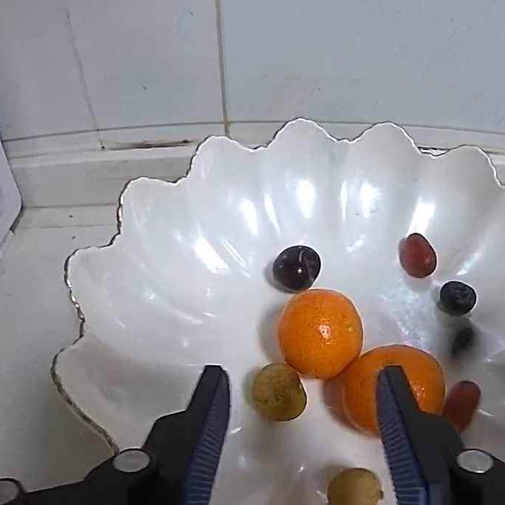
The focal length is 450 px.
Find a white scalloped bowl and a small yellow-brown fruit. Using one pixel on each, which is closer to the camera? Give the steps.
White scalloped bowl: pixel (179, 295), depth ≈ 24.2 cm
Small yellow-brown fruit: pixel (277, 391), depth ≈ 19.7 cm
Comparison: 19.7 < 24.2
Closer to the camera: small yellow-brown fruit
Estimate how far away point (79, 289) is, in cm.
19.0
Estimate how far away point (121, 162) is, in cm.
32.2
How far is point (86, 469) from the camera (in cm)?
19.2
